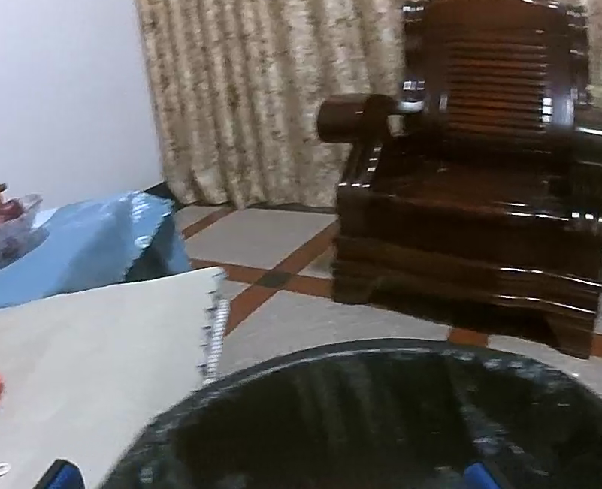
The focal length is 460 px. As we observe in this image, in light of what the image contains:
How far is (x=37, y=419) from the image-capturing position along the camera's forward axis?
0.353 m

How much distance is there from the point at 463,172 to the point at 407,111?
0.336m

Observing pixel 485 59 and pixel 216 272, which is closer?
pixel 216 272

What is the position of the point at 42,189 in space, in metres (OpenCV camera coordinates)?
(-1.254, -0.324, 2.017)

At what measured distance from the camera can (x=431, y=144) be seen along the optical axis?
1.650 m

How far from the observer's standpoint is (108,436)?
329 millimetres

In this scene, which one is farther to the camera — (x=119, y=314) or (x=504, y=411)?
(x=119, y=314)

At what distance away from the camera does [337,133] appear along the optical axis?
4.164 ft

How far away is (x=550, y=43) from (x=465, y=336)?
1095mm

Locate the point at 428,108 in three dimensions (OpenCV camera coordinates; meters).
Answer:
(0.468, -0.520, 1.629)

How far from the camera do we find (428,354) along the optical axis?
0.336 metres

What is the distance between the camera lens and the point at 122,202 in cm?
104.5

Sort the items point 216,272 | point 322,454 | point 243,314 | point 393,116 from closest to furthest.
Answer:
point 322,454
point 216,272
point 243,314
point 393,116

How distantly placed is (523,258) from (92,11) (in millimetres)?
2376

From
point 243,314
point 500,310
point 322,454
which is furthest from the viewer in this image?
point 243,314

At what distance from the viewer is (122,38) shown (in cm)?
232.6

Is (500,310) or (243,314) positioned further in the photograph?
(243,314)

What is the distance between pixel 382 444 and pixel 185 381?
0.624 feet

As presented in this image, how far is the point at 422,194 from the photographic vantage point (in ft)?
4.036

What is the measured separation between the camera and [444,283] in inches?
48.09

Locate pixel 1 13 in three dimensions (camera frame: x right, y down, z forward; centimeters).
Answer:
(-136.3, -119.9, 166.7)

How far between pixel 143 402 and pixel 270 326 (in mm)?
1014

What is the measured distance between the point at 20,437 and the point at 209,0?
2331 mm
